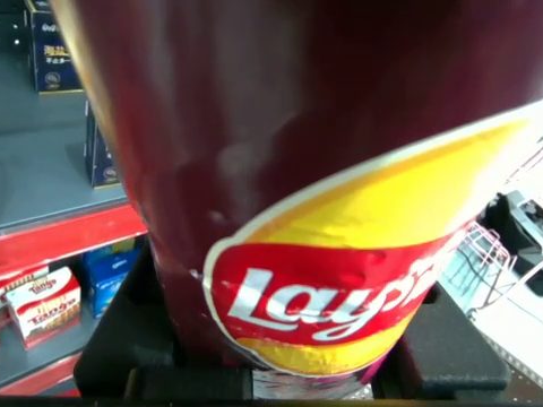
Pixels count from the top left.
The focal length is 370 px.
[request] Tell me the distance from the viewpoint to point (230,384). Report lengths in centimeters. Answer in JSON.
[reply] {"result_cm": 6.9}
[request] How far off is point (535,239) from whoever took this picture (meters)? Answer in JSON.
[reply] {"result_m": 1.864}
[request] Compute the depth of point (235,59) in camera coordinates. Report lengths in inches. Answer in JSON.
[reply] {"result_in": 1.4}
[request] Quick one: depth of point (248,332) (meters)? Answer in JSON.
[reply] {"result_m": 0.063}
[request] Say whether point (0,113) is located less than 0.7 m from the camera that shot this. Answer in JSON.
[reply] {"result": true}
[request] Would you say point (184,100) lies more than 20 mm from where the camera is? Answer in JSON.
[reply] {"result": true}
